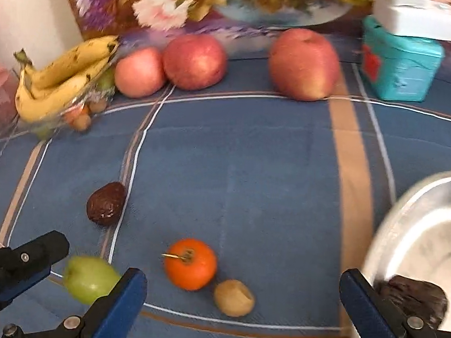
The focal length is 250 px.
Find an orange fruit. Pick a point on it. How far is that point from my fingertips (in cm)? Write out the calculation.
Where the fingertips would meet: at (243, 269), depth: about 12.9 cm
Orange fruit: at (189, 260), depth: about 15.0 cm
Forward = object depth - fingertip depth = 15.0 - 12.9 = 2.1 cm
Right of the fingertips: about -3.3 cm
Down from the fingertips: about 0.0 cm
Distance = sqrt(forward^2 + right^2 + down^2) = sqrt(2.1^2 + (-3.3)^2 + 0.0^2) = 3.9 cm
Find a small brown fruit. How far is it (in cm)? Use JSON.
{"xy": [104, 206], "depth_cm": 18.6}
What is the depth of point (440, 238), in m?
0.151
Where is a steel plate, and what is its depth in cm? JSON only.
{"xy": [442, 235], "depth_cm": 15.1}
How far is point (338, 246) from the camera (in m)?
0.163
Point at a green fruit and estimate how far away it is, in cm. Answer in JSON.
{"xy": [89, 277], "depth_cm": 14.0}
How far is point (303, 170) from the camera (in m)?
0.192
